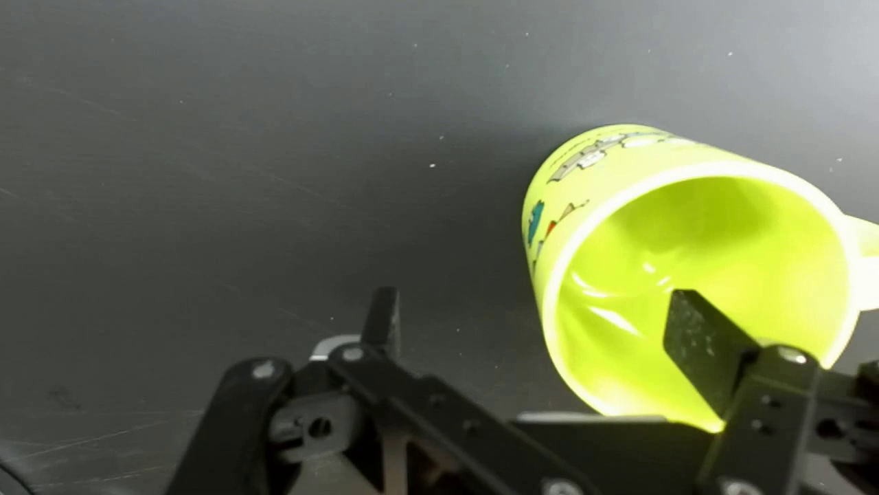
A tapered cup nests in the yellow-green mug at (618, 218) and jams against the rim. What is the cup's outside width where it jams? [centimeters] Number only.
7.4
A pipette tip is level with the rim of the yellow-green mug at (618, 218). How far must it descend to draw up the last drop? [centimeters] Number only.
9.5
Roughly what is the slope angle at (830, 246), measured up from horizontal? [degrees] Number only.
79
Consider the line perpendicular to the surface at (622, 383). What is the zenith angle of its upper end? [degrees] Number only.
87
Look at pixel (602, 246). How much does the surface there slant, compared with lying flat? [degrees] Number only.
6
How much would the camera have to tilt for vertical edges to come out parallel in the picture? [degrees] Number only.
69
